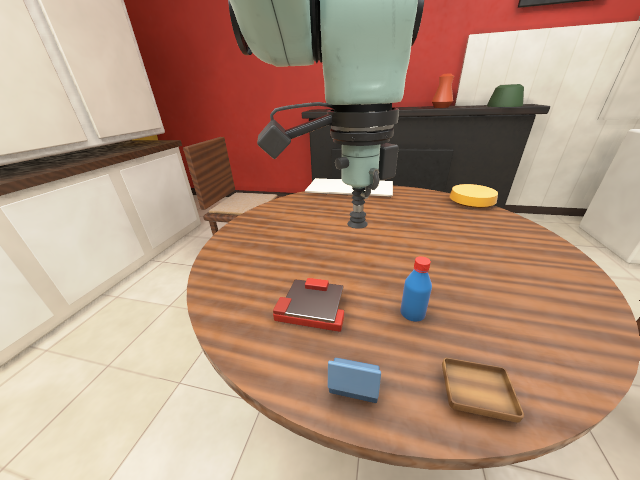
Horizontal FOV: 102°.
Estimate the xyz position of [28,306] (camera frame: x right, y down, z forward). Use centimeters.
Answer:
(-167.3, 38.2, 147.9)

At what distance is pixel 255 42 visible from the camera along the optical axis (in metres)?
0.21

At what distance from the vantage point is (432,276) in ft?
2.53

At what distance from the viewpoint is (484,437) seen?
415 mm

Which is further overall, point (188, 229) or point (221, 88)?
point (221, 88)

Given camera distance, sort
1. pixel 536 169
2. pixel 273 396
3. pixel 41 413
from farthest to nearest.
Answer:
pixel 536 169 → pixel 41 413 → pixel 273 396

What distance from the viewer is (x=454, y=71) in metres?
2.38

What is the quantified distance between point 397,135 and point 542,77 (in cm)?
126.4

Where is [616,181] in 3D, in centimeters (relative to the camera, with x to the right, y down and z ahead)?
(242.9, -47.9, 211.2)

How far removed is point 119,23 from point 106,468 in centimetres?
266.8

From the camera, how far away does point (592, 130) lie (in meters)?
2.32

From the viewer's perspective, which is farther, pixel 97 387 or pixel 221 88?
pixel 221 88

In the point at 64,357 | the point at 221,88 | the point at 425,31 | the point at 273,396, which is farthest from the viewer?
the point at 221,88

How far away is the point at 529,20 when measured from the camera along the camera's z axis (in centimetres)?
210.9

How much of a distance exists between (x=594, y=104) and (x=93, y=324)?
166.34 inches

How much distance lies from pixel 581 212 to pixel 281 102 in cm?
337.5

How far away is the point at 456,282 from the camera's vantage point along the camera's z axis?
2.437 ft

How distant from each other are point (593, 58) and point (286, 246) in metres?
3.01

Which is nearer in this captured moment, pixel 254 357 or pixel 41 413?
pixel 254 357

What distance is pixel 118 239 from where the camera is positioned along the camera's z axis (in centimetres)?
195.6

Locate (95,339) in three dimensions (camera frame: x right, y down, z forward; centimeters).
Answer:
(-134.0, 59.4, 153.8)

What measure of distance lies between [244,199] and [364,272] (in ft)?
5.05

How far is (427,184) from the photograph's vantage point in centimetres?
256.9
